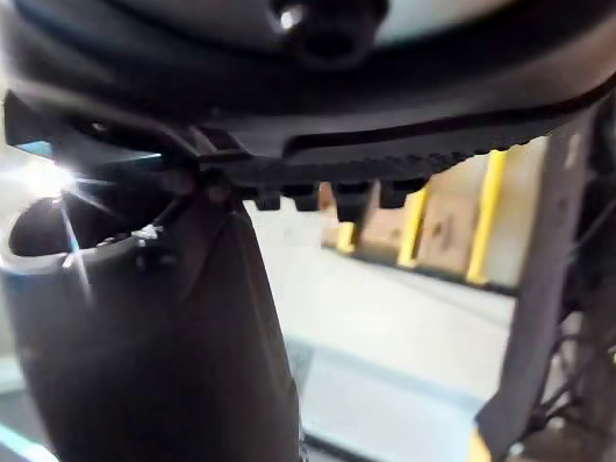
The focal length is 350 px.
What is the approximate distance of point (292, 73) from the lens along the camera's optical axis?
5.8 centimetres

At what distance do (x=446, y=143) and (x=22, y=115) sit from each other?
0.084 metres

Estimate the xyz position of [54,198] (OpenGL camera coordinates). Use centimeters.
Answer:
(-6.2, 0.8, -8.3)

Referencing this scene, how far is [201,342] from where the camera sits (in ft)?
0.223

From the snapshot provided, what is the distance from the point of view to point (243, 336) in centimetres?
7.5

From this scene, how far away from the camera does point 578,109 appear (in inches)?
2.45

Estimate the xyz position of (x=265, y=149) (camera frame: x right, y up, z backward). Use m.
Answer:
(-0.008, 0.015, -0.066)

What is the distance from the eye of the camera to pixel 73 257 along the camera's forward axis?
0.207 feet

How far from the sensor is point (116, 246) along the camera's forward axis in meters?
0.063

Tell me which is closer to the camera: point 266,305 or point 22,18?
point 22,18

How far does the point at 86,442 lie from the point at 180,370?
26 millimetres

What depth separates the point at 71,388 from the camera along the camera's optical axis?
64mm

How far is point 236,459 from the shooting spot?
72 mm

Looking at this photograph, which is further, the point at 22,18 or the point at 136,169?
the point at 136,169

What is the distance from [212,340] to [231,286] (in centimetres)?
1.2

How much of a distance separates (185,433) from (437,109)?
0.248 feet

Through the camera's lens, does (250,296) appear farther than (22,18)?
Yes

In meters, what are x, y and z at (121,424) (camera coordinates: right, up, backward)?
(-0.035, -0.037, -0.065)

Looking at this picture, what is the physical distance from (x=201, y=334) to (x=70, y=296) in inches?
0.97

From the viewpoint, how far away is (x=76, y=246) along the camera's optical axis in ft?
0.239
